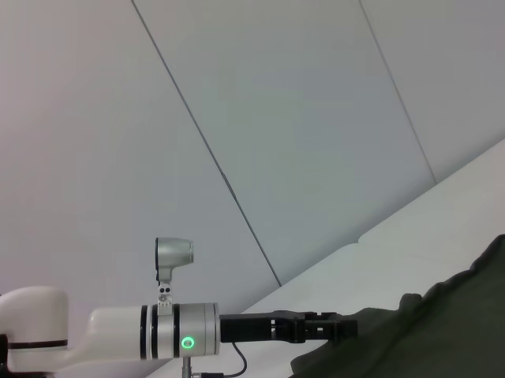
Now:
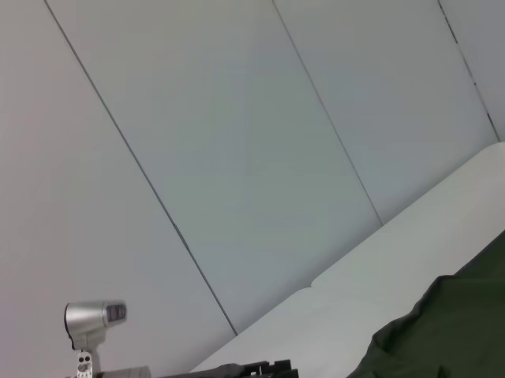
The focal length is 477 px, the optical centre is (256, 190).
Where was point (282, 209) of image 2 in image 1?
[331, 163]
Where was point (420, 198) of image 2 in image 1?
[480, 156]
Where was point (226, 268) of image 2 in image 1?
[272, 221]
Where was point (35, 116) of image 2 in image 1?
[88, 59]
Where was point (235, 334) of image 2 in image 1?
[279, 285]
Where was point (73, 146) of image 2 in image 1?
[125, 91]
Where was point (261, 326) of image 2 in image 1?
[307, 279]
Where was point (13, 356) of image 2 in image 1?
[67, 293]
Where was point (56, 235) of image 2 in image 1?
[108, 179]
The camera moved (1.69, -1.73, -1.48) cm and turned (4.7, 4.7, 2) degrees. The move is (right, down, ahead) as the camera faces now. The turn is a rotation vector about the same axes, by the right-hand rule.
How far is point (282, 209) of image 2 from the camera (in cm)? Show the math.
In image 1: (331, 163)
Lens distortion: small
Without the rotation = (331, 163) rotated by (-4.7, -4.7, -2) degrees = (291, 200)
Parallax in x = 291 − 282 = 9 px, too small to triangulate
Depth ≈ 92.3 cm
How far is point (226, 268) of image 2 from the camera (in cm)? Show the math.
In image 1: (272, 221)
Lens distortion: small
Without the rotation = (272, 221) rotated by (-4.7, -4.7, -2) degrees = (235, 261)
Parallax in x = 235 − 226 = 9 px, too small to triangulate
Depth ≈ 87.5 cm
